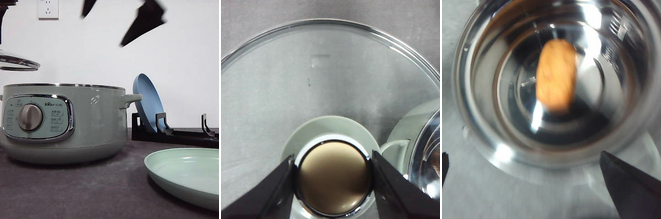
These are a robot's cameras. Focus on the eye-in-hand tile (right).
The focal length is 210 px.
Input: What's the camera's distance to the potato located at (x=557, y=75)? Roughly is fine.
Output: 10 inches or so.
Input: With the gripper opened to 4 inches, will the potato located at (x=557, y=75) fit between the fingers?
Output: Yep
